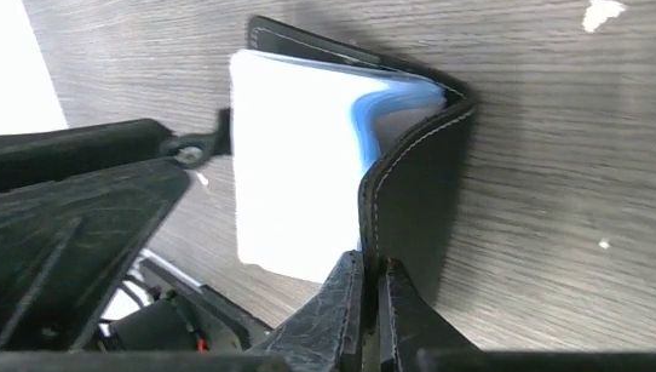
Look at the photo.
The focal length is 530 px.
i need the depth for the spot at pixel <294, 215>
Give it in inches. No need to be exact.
7 in.
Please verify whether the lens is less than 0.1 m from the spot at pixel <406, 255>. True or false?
False.
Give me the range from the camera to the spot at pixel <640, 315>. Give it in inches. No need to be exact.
5 in.
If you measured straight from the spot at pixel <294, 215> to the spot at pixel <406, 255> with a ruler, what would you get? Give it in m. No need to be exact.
0.04 m.
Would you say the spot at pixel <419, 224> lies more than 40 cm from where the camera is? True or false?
False.
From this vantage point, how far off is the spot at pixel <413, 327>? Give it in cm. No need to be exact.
9 cm.
